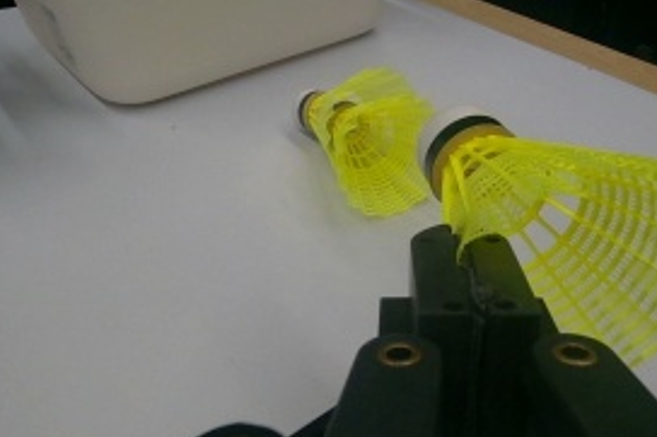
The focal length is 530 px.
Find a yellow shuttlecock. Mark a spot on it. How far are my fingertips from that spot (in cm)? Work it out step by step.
Where the fingertips would meet: pixel (451, 264), depth: about 11.2 cm
Yellow shuttlecock: pixel (365, 117), depth: about 27.3 cm
Ahead = object depth - fingertip depth = 27.3 - 11.2 = 16.1 cm
Right of the fingertips: about -3.2 cm
Down from the fingertips: about -6.7 cm
Straight-line distance = sqrt(ahead^2 + right^2 + down^2) = sqrt(16.1^2 + (-3.2)^2 + (-6.7)^2) = 17.7 cm
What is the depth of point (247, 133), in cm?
33.2
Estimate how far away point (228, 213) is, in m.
0.28
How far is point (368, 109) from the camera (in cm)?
27.0
